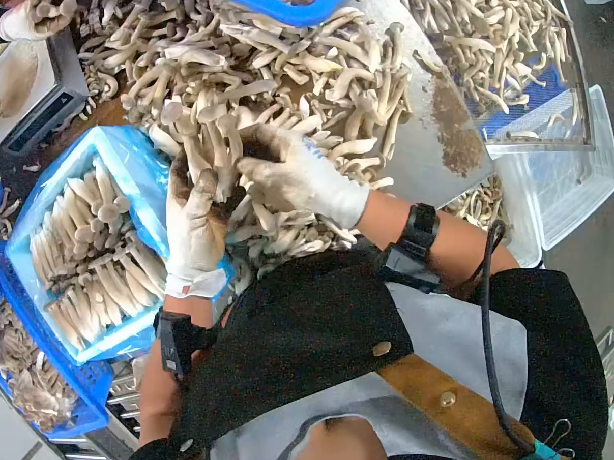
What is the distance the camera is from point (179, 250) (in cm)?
32.5

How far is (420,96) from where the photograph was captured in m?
0.488

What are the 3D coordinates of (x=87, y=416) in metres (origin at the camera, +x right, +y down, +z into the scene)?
(-0.511, 0.477, 0.525)

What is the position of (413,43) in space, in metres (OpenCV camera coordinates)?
(0.204, -0.323, 0.464)

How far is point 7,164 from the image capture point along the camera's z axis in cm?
51.3

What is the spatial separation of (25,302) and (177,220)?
485mm

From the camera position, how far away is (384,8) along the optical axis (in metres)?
0.444

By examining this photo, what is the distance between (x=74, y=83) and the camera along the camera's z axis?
0.432 metres

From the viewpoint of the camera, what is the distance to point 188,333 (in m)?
0.308

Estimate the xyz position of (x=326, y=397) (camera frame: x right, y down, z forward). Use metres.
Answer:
(0.019, 0.129, 0.218)

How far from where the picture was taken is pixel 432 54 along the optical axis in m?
0.468

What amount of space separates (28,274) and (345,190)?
622mm

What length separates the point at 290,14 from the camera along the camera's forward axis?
1.027 feet

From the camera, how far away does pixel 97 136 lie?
0.364 m
